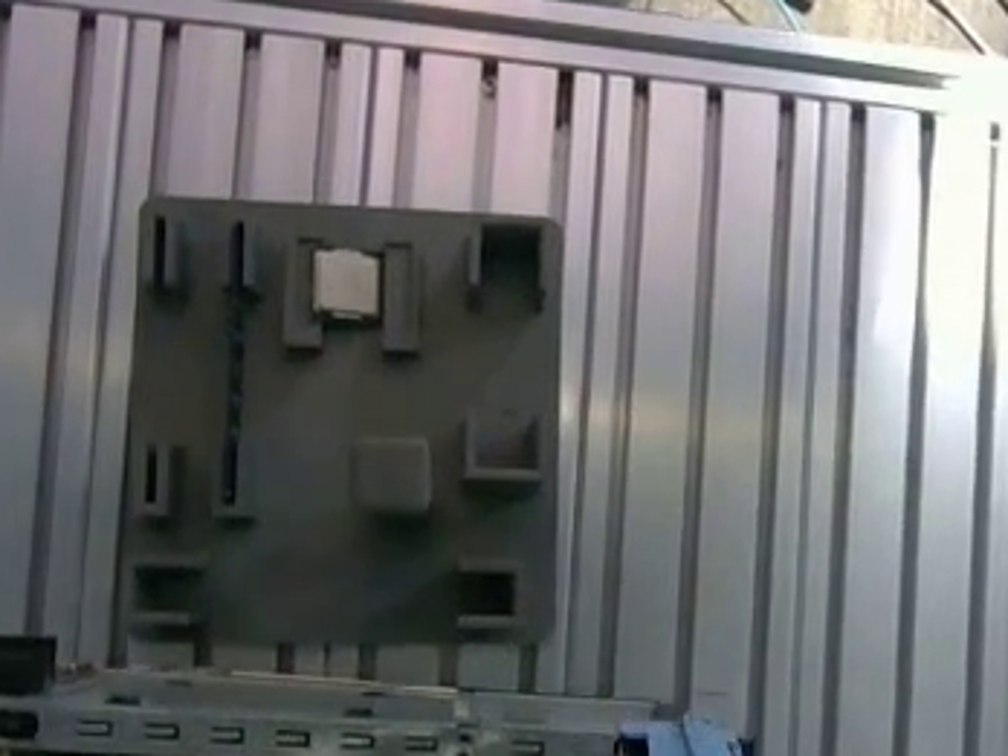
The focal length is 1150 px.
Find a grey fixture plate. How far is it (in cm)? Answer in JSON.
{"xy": [357, 459], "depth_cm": 43.5}
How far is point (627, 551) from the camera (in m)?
0.595
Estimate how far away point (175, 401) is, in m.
0.557
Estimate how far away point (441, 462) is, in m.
0.571
